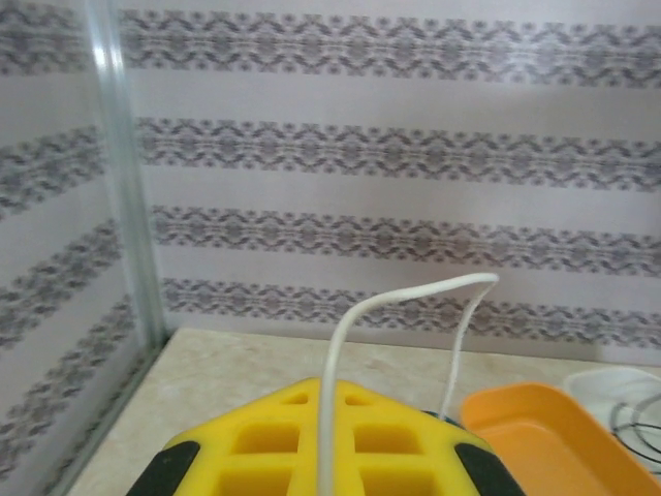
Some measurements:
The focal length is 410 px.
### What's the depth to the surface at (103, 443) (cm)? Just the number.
52.2

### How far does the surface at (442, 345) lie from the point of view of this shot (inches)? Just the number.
27.9

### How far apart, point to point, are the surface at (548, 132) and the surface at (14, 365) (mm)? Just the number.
714

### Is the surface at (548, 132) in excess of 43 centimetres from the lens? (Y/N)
Y

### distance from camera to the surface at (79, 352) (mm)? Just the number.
550

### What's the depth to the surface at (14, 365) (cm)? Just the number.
44.1

